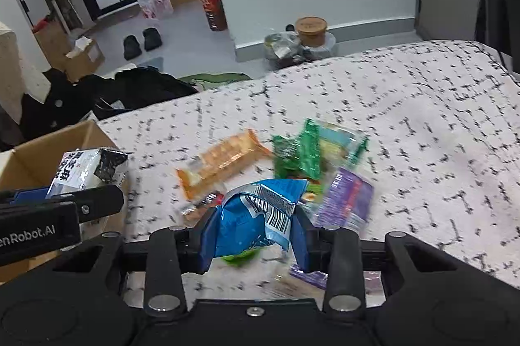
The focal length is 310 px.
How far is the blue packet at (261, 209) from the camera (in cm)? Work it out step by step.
True size ≈ 2.9 cm
Edges: (261, 181), (261, 246)
Size in the image = 246 - 181 = 65 px
Depth = focal length * true size / size in the image = 310 * 2.9 / 65 = 13.8 cm
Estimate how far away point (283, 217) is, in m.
0.127
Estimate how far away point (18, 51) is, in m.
0.713
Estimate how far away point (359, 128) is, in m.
0.335
